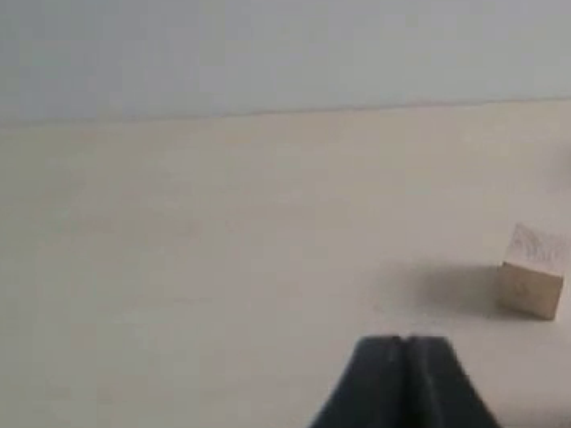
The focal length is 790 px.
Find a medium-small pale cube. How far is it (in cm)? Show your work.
Location: (531, 272)
Endpoints: (521, 311), (545, 233)
Apparent size = sqrt((545 - 521)^2 + (311 - 233)^2) = 82 px
Actual size: about 5.2 cm
Distance = focal length * actual size / apparent size = 790 * 5.2 / 82 = 50.1 cm
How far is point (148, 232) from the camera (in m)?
0.553
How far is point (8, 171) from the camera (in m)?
0.600
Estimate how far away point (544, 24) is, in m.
0.657
